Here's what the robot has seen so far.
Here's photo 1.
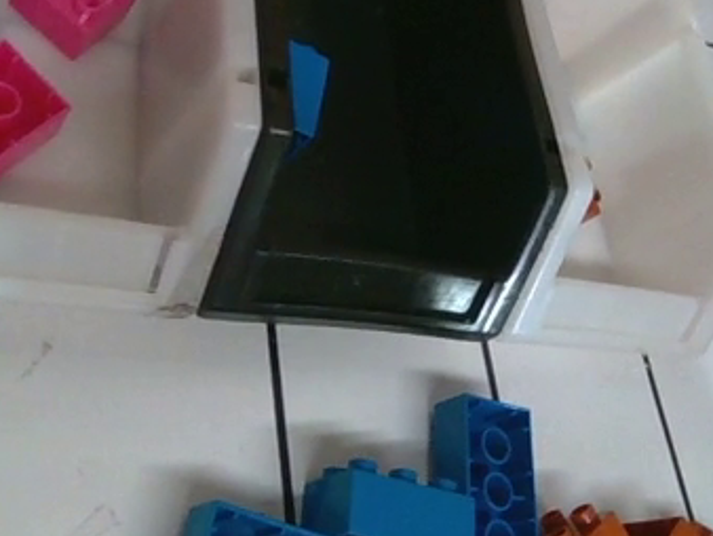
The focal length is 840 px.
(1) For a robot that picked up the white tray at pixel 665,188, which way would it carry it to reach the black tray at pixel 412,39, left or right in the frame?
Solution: Left.
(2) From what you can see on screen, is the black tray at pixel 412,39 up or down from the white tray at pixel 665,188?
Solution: Up.
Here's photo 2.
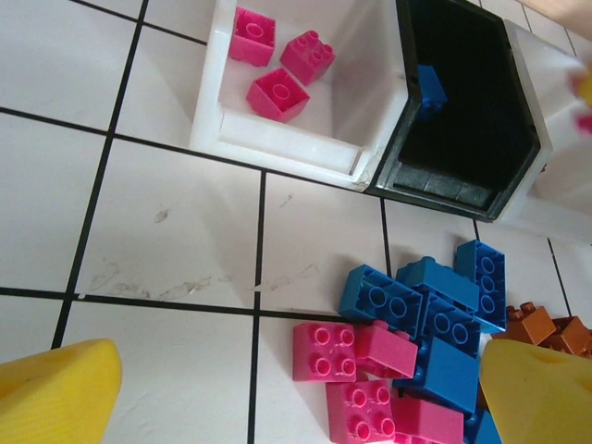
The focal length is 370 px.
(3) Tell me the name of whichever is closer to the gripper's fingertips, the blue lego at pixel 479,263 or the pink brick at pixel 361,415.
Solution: The pink brick.
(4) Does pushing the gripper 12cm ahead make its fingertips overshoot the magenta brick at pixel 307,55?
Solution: No.
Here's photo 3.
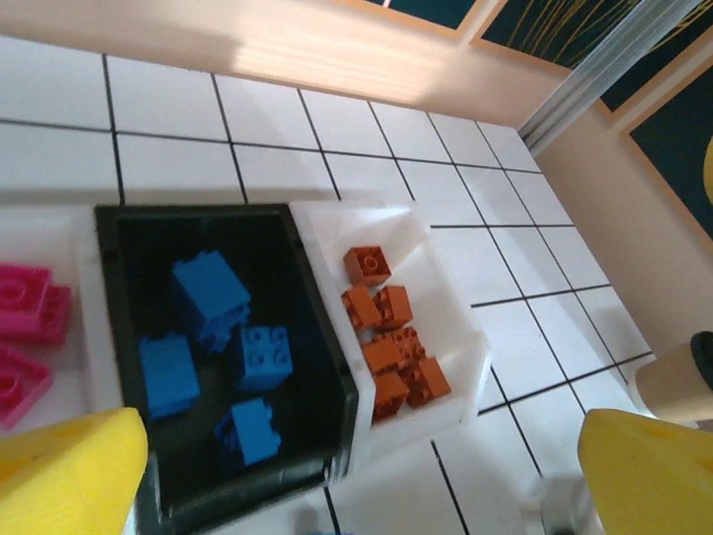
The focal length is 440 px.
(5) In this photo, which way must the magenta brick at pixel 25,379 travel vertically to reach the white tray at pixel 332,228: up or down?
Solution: Up.
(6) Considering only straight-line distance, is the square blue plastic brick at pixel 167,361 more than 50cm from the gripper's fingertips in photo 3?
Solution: No.
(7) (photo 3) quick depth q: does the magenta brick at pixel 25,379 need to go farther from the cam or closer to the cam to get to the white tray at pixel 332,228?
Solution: Farther.
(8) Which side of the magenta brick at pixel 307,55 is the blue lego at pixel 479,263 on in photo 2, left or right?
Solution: Right.
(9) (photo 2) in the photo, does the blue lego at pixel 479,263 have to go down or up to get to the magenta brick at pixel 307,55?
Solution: Up.
